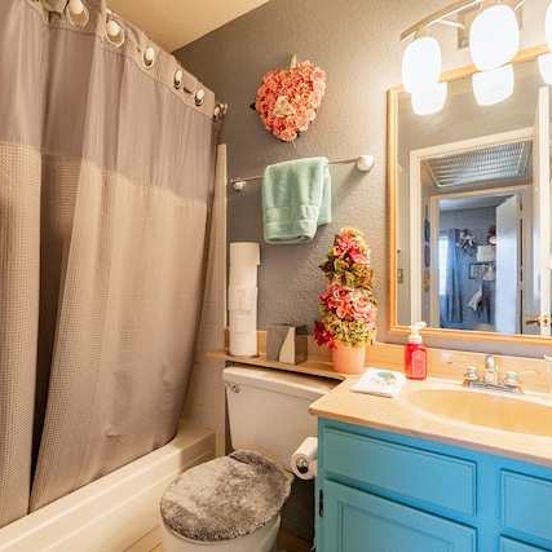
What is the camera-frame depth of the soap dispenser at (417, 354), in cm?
113.5
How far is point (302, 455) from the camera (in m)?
1.044
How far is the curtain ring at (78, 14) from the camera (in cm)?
112.5
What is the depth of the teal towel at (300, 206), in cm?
137.7
